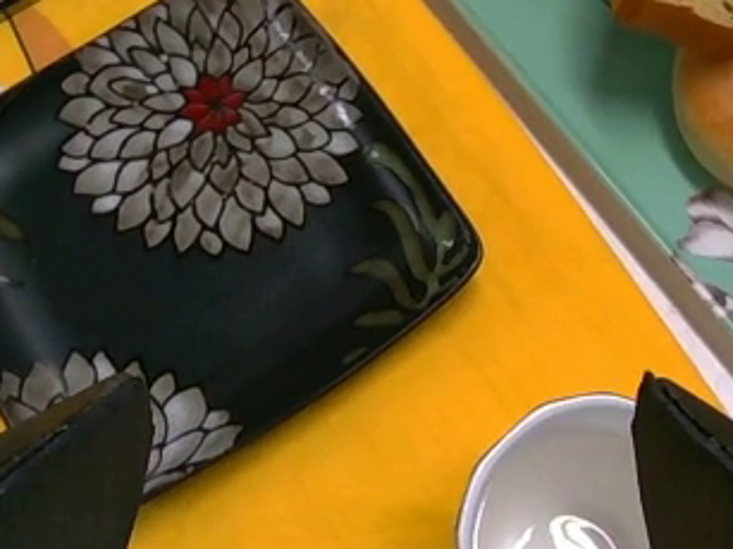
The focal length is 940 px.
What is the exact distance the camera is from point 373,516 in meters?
0.36

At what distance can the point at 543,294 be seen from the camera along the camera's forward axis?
0.38 meters

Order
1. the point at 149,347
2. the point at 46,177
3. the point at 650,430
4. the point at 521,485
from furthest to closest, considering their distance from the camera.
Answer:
the point at 46,177, the point at 149,347, the point at 521,485, the point at 650,430

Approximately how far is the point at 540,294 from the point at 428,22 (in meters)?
0.14

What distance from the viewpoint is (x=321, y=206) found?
0.40 metres

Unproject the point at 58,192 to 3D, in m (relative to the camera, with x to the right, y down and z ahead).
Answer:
(-0.133, -0.036, 0.415)

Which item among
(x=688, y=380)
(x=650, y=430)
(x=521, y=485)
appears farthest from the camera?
(x=688, y=380)

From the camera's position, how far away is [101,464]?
12.6 cm

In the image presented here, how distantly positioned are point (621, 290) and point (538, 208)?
5.0 cm

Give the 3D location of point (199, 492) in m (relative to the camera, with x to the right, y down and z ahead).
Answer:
(-0.065, 0.085, 0.367)

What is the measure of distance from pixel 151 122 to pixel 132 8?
7.0cm

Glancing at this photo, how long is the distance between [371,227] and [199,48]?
12.0 centimetres

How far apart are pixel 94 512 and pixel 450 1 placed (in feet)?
1.20

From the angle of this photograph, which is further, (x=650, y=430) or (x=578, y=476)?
(x=578, y=476)

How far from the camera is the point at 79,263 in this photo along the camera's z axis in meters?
0.40

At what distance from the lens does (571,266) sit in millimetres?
383

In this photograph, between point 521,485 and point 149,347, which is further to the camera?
point 149,347

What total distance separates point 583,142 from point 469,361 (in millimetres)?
113

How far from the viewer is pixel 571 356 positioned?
36.9 centimetres

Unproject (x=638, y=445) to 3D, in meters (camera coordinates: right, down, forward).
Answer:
(0.043, 0.027, 0.144)

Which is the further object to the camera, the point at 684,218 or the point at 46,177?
the point at 46,177

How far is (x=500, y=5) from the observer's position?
437mm

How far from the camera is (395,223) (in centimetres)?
38.7
